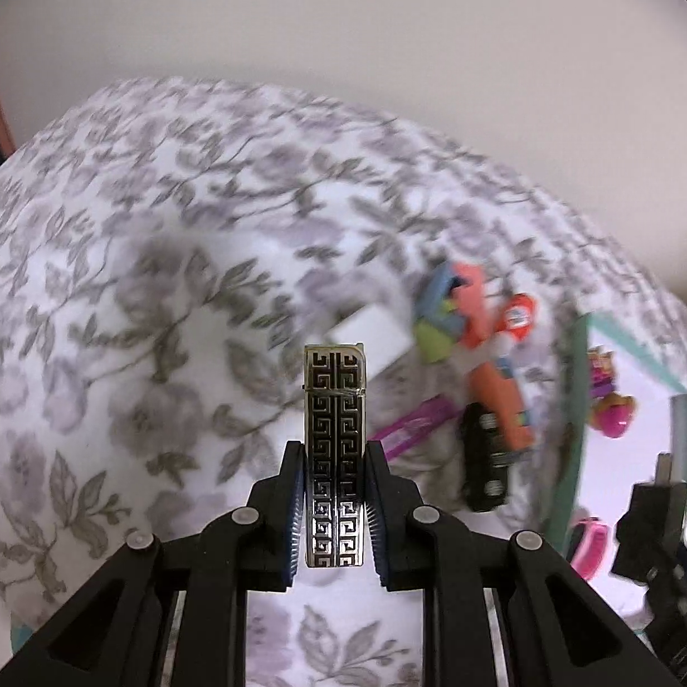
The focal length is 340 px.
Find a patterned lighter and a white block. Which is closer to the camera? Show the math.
Patterned lighter: pixel (335, 369), depth ≈ 11.2 cm
White block: pixel (385, 341), depth ≈ 22.2 cm
Compare the depths: 11.2 < 22.2
Closer: patterned lighter
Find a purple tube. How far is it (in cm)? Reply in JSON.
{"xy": [403, 434], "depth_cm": 21.5}
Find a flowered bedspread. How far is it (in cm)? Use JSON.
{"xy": [94, 351], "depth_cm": 21.7}
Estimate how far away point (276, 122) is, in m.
0.349
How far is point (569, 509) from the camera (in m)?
0.190
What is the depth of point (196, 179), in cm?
29.5
